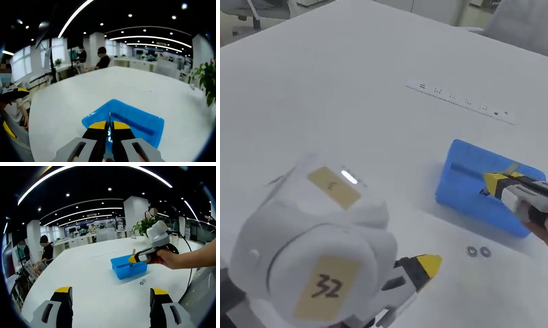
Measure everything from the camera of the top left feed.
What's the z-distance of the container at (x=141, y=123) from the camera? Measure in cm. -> approx. 16.9 cm
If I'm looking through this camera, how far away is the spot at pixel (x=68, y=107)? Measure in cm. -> approx. 26.4 cm
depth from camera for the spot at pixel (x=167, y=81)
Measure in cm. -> approx. 51.0 cm
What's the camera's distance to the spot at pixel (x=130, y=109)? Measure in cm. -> approx. 19.1 cm
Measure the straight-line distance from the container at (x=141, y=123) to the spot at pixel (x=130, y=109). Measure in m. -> approx. 0.057 m
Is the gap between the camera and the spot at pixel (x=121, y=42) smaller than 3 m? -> no
